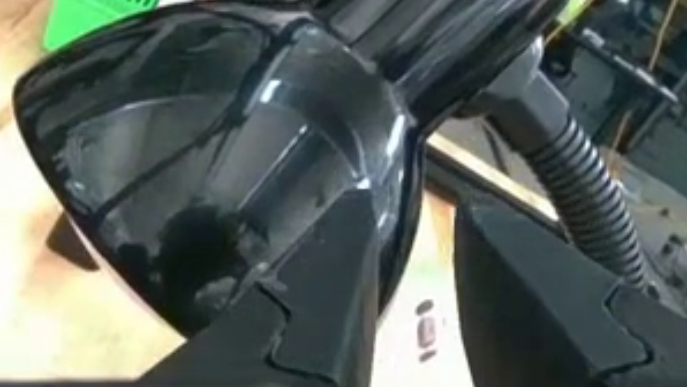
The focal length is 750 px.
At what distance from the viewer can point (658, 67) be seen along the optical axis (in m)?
4.456

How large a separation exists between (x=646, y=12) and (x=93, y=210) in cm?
471.3

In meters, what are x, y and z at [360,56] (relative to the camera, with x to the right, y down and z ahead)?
(0.004, -0.035, 0.189)

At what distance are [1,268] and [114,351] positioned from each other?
6.6 centimetres

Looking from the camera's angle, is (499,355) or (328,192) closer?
(499,355)

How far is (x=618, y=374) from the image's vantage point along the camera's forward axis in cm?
6.0

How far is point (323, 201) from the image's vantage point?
0.590 ft

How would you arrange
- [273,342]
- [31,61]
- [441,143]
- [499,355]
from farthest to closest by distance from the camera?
[441,143] → [31,61] → [499,355] → [273,342]

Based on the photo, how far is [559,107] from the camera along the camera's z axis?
229 mm

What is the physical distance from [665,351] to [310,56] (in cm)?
13.4

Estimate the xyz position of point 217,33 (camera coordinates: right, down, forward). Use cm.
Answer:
(-3.1, -4.0, 18.5)

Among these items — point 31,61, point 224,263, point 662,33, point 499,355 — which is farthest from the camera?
point 662,33

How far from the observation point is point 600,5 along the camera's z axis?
4.408m

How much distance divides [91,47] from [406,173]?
0.285 ft

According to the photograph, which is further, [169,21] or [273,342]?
[169,21]

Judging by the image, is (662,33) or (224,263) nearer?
(224,263)

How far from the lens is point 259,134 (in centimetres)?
17.6

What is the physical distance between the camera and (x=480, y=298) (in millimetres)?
93

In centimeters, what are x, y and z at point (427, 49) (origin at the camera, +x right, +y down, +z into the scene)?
(2.2, -3.7, 18.9)

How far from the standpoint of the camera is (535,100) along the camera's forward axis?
224 mm

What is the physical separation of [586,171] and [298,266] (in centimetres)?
17.7

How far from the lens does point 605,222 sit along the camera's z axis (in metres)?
0.242

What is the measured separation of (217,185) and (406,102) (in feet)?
0.182
